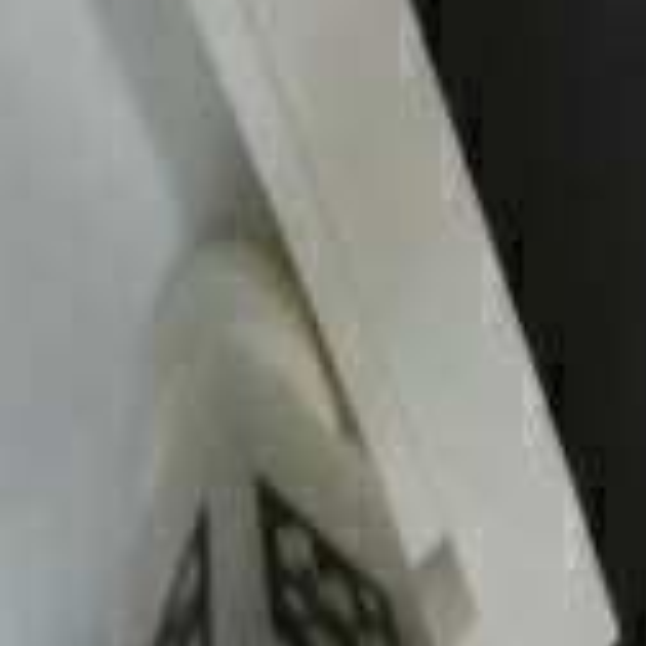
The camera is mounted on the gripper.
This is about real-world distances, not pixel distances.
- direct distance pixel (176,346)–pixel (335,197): 3 cm
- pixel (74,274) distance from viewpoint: 15 cm
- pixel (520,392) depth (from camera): 14 cm
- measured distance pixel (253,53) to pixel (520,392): 6 cm
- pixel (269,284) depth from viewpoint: 14 cm
